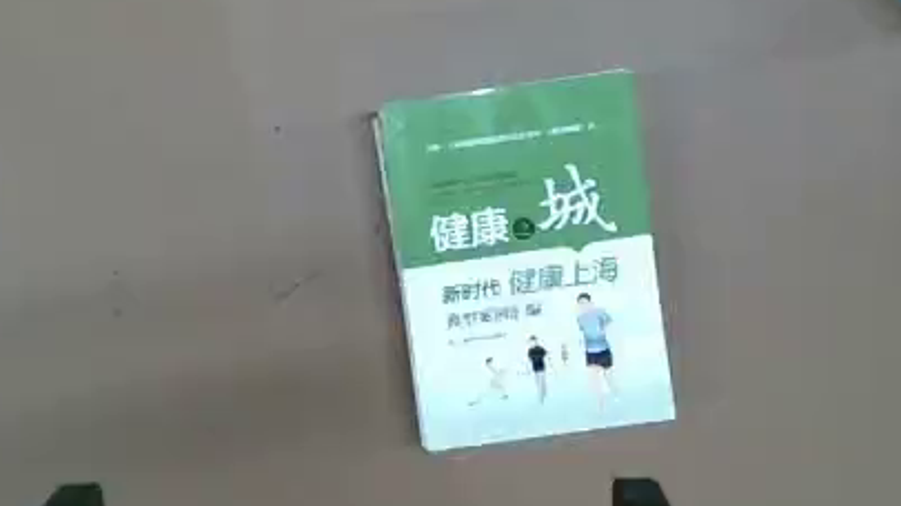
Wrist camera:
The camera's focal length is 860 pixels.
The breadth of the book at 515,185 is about 17.4cm.
